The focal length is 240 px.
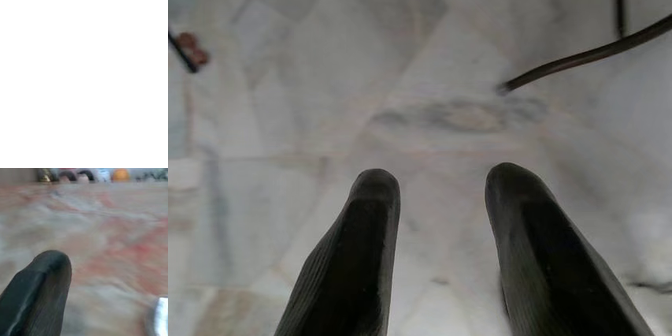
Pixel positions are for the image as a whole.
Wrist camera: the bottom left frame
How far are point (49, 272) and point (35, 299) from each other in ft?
0.04

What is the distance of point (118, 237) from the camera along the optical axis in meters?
0.41

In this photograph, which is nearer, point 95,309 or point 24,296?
point 24,296

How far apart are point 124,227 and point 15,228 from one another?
0.21m

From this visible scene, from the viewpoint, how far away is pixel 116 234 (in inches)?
16.64

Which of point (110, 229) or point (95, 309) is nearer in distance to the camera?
point (95, 309)

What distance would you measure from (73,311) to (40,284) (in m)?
0.18

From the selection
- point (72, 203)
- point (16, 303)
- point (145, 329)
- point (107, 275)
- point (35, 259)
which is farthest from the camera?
point (72, 203)

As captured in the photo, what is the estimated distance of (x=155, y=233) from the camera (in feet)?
1.36

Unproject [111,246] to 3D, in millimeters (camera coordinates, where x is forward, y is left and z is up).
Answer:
(378, -44, 8)

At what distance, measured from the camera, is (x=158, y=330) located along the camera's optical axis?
0.657ft

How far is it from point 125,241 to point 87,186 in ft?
1.61

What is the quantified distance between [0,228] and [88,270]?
0.812 feet

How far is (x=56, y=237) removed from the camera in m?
0.43

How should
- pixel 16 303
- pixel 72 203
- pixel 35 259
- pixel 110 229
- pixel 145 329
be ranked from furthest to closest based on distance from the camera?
pixel 72 203 → pixel 110 229 → pixel 145 329 → pixel 35 259 → pixel 16 303

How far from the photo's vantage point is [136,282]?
28.2cm

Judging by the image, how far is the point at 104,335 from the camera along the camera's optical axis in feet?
0.69

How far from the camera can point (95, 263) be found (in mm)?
332

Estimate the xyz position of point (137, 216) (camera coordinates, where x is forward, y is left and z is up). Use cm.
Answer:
(50.7, -11.4, 7.7)

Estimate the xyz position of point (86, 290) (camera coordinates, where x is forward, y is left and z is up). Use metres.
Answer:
(0.275, -0.003, -0.044)

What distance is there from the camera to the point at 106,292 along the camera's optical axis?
0.882 ft

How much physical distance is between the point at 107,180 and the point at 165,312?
1266mm

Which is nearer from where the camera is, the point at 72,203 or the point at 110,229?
the point at 110,229
